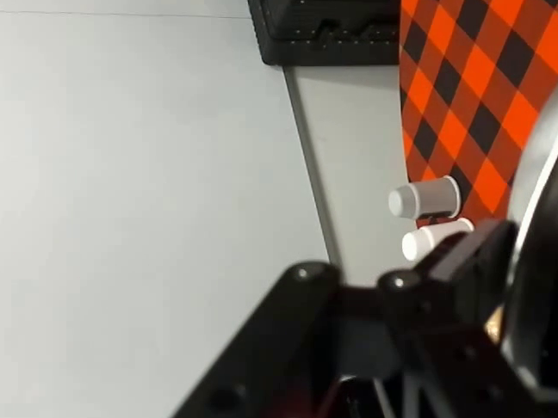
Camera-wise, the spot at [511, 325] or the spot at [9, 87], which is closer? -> Should be the spot at [511, 325].
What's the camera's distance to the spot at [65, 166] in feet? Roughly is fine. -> It's 5 ft away.
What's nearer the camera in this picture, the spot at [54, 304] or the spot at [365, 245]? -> The spot at [54, 304] is nearer.
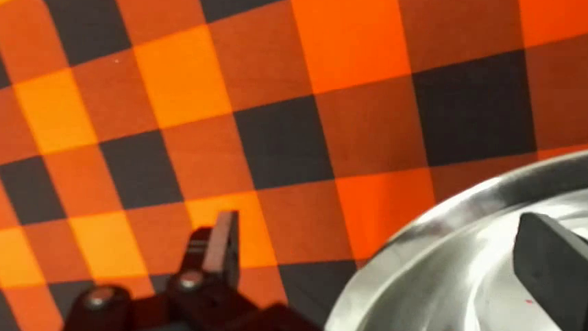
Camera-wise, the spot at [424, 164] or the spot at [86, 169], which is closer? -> Should be the spot at [424, 164].
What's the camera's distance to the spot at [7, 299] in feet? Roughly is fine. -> It's 1 ft away.
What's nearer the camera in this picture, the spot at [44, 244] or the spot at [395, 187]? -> The spot at [395, 187] is nearer.
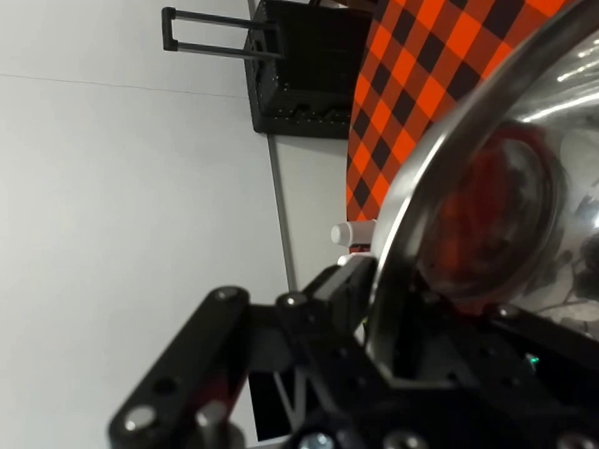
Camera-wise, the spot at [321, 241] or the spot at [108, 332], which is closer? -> Should be the spot at [108, 332].
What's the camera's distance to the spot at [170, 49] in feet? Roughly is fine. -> It's 5 ft away.
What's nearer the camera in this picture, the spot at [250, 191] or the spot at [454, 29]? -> The spot at [454, 29] is nearer.
